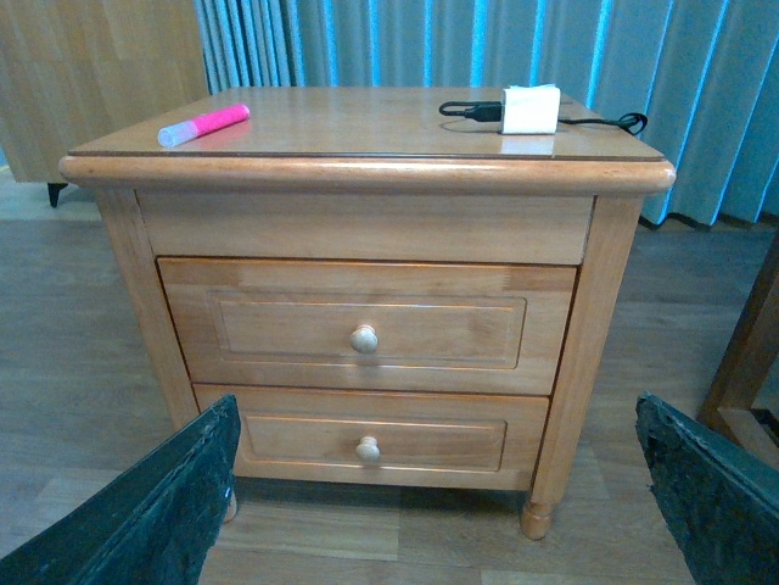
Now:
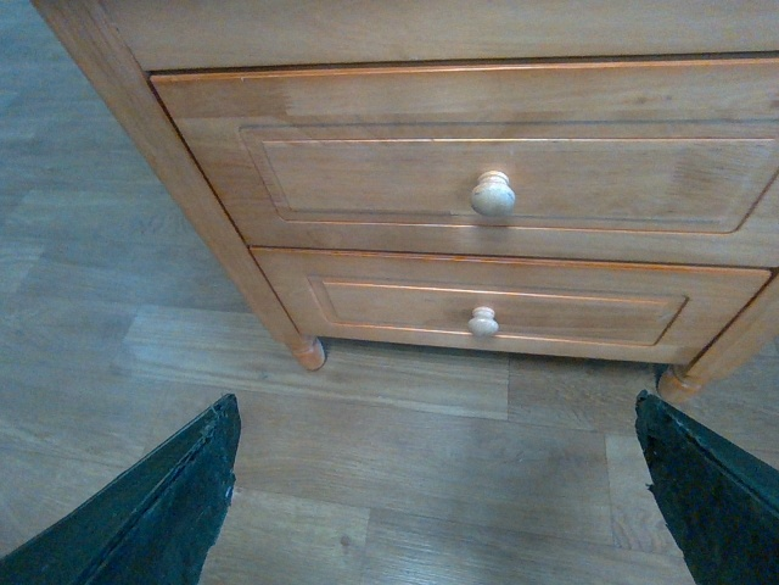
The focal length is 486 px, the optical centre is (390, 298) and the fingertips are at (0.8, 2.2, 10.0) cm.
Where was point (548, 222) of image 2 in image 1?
[402, 362]
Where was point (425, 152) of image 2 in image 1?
[322, 312]
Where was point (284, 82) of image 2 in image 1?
[240, 265]
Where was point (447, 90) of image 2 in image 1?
[335, 275]
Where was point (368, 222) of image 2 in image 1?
[284, 362]
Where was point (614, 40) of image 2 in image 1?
[417, 253]
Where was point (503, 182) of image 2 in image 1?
[370, 331]
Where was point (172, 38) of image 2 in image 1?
[178, 237]
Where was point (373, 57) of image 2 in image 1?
[293, 255]
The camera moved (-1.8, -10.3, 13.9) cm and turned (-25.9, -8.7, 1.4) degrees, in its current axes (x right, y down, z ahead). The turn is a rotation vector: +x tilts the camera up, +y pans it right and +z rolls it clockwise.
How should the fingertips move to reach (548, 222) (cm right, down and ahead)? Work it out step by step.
In image 1: (402, 362)
Lens distortion: small
Corrected for the turn = (402, 362) rotated by (25.9, 8.7, -1.4) degrees = (479, 134)
Parallax in y = 134 - 222 = -88 px
Pixels from centre = 134 - 298 = -164 px
Depth = (focal length × move down - pixels from centre × move ahead) / parallax = (486 × (-10.3) - (-164) × 13.9) / (-88) = (-5005.8 - (-2279.6)) / (-88) = -2726.2 / (-88) = 31.0 cm
Right of the camera = (x - centre x) × depth / focal length = (548 - 390) × 31.0 / 486 = 10.1 cm
Down from the camera = (y - centre y) × depth / focal length = (222 - 298) × 31.0 / 486 = -4.8 cm
From the fingertips = (right, down, depth) - fingertips = (10.1, -4.8, 31.0) - (0.8, 2.2, 10.0) = (9.3, -7.0, 21.0) cm
Between the fingers? no
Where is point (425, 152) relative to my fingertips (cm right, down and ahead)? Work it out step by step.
In image 1: (322, 312)
Lens distortion: small
Corrected for the turn = (322, 312) rotated by (25.9, 8.7, -1.4) degrees = (392, 81)
Parallax in y = 81 - 152 = -71 px
Pixels from centre = 81 - 298 = -217 px
Depth = (focal length × move down - pixels from centre × move ahead) / parallax = (486 × (-10.3) - (-217) × 13.9) / (-71) = (-5005.8 - (-3016.3)) / (-71) = -1989.5 / (-71) = 28.0 cm
Right of the camera = (x - centre x) × depth / focal length = (425 - 390) × 28.0 / 486 = 2.0 cm
Down from the camera = (y - centre y) × depth / focal length = (152 - 298) × 28.0 / 486 = -8.4 cm
From the fingertips = (right, down, depth) - fingertips = (2.0, -8.4, 28.0) - (0.8, 2.2, 10.0) = (1.2, -10.6, 18.0) cm
Between the fingers? no
